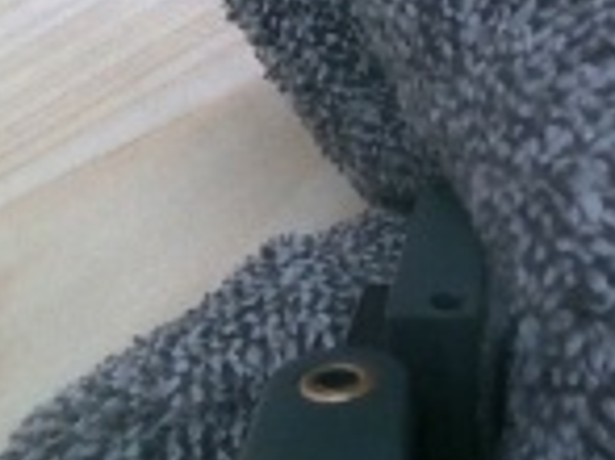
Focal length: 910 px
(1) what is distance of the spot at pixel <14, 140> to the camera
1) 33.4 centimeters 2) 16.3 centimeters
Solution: 2) 16.3 centimeters
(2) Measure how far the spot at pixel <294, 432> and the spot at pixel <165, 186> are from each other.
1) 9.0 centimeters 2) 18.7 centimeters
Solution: 1) 9.0 centimeters
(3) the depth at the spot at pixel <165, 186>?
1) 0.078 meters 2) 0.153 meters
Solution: 2) 0.153 meters
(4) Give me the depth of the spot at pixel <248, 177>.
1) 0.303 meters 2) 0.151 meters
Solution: 2) 0.151 meters
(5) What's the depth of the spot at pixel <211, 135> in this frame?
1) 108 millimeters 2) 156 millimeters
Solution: 2) 156 millimeters
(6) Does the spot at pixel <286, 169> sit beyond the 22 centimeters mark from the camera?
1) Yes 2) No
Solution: 2) No
